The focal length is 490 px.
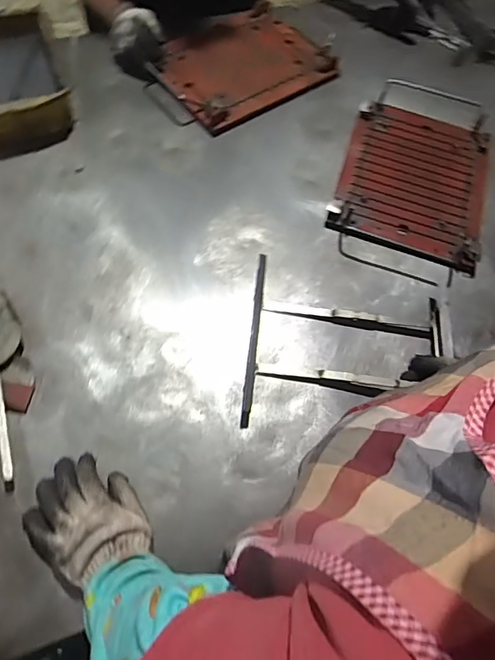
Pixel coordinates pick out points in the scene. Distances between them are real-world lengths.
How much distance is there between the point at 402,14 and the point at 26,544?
3.773 ft

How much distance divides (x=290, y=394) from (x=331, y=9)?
33.95 inches

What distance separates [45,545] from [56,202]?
49.7 cm

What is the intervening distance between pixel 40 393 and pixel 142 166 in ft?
1.341

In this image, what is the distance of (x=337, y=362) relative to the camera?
69.2 centimetres

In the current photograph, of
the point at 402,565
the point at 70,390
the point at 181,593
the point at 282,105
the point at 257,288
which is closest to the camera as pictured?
the point at 402,565

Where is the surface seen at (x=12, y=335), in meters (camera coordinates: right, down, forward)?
(-0.312, 0.008, 0.650)

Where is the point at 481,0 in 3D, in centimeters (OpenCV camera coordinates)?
(50.6, -71.5, 106.8)

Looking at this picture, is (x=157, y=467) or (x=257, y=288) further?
(x=257, y=288)

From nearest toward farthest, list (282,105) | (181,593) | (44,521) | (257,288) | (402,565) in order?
(402,565), (181,593), (44,521), (257,288), (282,105)

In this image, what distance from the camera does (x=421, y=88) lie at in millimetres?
895

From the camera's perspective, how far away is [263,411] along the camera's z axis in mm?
657

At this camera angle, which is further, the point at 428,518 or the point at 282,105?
the point at 282,105

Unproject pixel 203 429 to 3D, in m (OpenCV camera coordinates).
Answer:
(-0.057, 0.128, 0.637)

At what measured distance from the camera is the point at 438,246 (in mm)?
790

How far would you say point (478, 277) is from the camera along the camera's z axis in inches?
30.93

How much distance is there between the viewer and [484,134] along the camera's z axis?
89.8 cm

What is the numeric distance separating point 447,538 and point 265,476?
1.487 feet

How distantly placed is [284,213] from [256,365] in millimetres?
272

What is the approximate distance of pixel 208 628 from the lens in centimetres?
25.1

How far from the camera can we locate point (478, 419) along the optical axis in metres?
0.250

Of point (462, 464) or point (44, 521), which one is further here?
point (44, 521)

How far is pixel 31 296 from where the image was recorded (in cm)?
68.5
